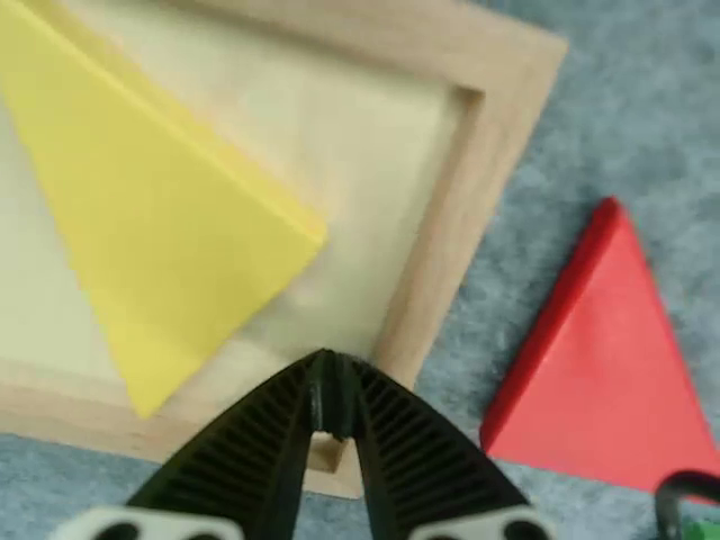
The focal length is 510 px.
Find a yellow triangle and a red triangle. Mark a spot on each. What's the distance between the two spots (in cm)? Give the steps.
Yellow triangle: pixel (183, 239), depth ≈ 10.0 cm
Red triangle: pixel (596, 402), depth ≈ 11.7 cm
Difference in the image plane ≈ 9.6 cm
Depth difference = 11.7 − 10.0 = 1.7 cm
Distance = √(difference in the image plane² + depth difference²) = √(9.6² + 1.7²) = 9.7 cm
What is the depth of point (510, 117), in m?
0.084
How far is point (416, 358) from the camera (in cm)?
11.5
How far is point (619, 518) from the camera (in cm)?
15.5
